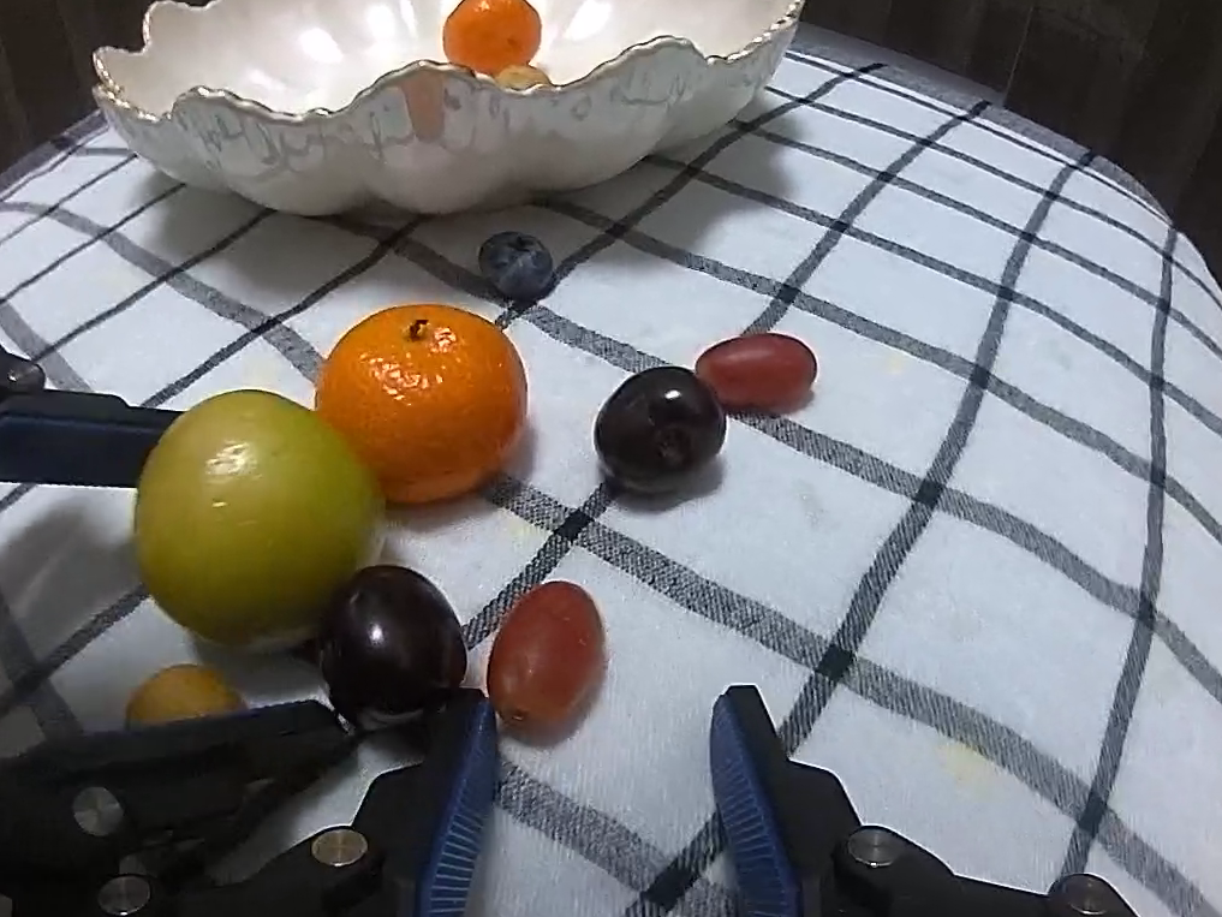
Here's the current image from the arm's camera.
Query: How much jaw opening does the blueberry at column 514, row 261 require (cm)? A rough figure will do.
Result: Maybe 2 centimeters.
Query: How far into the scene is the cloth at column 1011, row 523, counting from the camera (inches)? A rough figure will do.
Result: Depth: 6 inches.
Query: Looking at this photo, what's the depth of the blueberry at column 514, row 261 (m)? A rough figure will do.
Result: It's about 0.20 meters away.
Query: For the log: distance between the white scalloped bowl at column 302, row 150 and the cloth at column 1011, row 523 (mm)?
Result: approx 203 millimeters
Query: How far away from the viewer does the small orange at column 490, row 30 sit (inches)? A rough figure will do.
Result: It's 10 inches away.
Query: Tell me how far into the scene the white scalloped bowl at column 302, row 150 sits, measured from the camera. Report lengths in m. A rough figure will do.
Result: About 0.17 meters.
